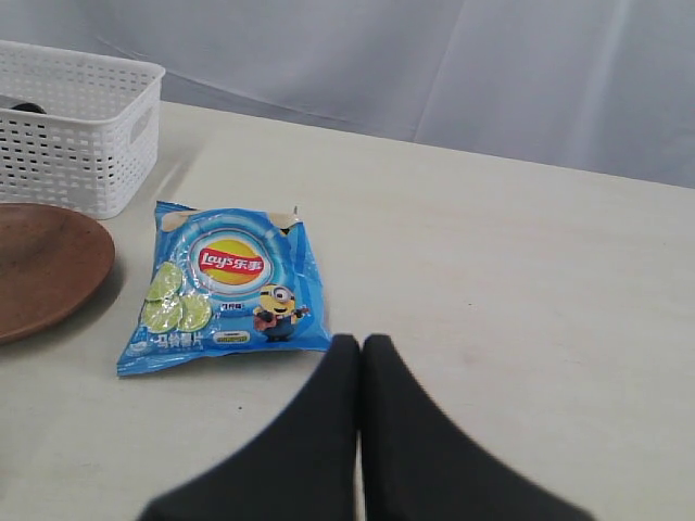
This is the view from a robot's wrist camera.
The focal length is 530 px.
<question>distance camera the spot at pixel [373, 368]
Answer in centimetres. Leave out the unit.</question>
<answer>9.8</answer>
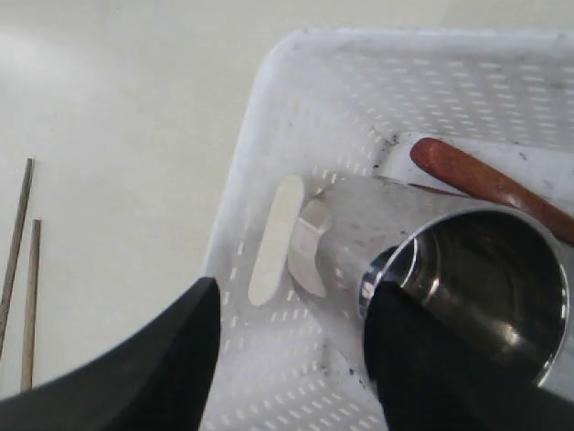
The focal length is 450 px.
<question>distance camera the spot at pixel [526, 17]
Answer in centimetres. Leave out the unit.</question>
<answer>19.5</answer>
